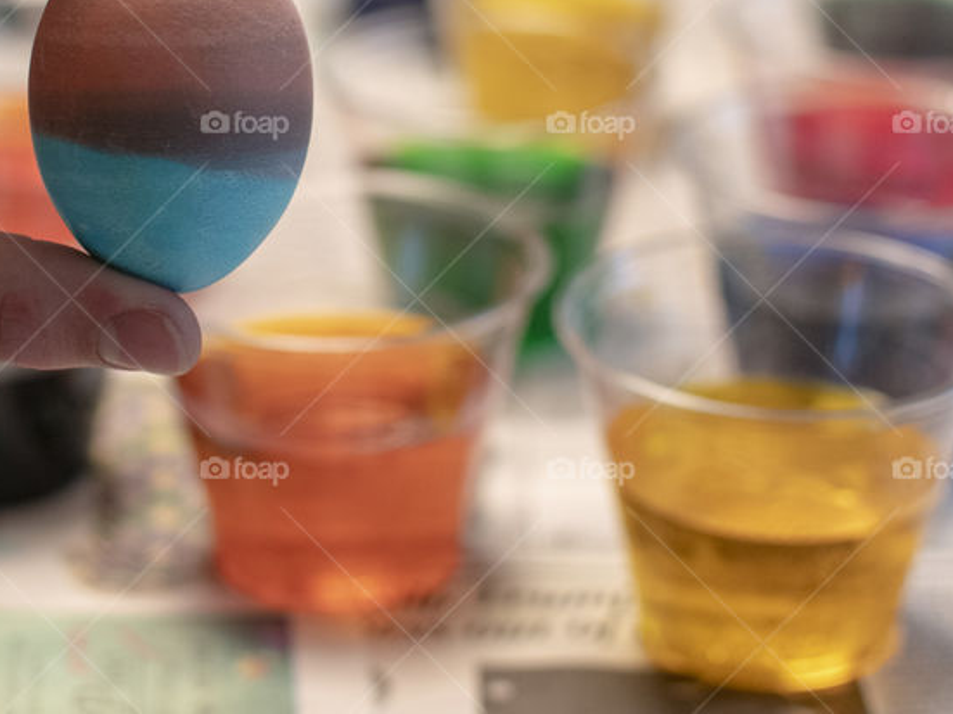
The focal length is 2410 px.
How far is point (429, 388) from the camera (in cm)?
49.3
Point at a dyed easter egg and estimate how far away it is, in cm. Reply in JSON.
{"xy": [170, 101], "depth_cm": 40.2}
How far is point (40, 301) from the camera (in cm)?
40.5
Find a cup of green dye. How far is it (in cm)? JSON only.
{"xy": [478, 149], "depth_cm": 60.0}
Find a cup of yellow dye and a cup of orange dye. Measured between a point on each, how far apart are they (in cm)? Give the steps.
Cup of yellow dye: at (777, 439), depth: about 46.5 cm
Cup of orange dye: at (357, 389), depth: about 49.3 cm
Offset in the image plane: about 8.0 cm
Depth offset = 49.3 - 46.5 = 2.8 cm
Distance = sqrt(offset in the image plane^2 + depth offset^2) = sqrt(8.0^2 + 2.8^2) = 8.5 cm
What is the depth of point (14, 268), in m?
0.407
